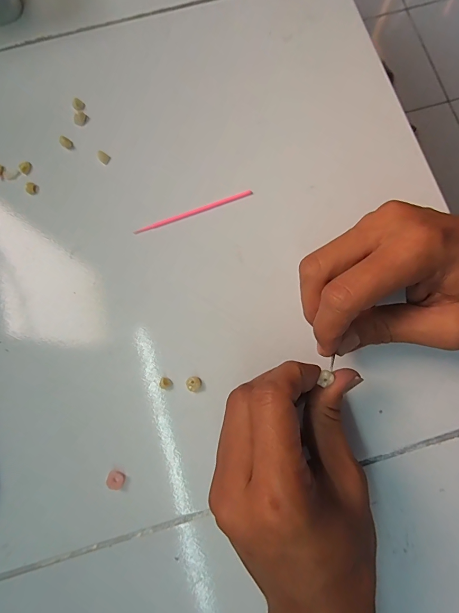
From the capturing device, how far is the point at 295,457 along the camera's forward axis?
0.159 m

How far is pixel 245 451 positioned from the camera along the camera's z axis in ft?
0.565

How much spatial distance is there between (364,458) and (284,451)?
106 mm

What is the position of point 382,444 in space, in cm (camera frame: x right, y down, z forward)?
(10.5, 9.4, 23.5)

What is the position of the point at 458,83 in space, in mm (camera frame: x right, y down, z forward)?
(768, -745, 1150)

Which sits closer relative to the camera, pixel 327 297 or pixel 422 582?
pixel 327 297

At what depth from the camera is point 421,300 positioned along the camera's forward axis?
202mm

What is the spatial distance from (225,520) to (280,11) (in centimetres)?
38.9

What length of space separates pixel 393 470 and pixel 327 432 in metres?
0.080

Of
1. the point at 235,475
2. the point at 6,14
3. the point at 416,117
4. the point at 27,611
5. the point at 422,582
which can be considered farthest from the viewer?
the point at 416,117

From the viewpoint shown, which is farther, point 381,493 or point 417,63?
point 417,63

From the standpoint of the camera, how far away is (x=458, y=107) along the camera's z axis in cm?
114.6

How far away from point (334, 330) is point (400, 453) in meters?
0.114

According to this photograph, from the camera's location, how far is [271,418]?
0.165m

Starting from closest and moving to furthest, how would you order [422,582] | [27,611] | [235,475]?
[235,475], [422,582], [27,611]

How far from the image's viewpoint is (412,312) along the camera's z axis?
20.1cm

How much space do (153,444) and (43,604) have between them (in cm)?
43.0

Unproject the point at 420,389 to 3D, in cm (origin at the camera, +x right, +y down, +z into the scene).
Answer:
(13.5, 5.9, 24.3)

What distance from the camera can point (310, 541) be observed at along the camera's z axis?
0.151 metres

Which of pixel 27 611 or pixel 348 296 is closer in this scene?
pixel 348 296

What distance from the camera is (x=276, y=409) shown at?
0.545 feet

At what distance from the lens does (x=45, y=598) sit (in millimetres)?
282

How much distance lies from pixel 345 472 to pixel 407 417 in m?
0.085
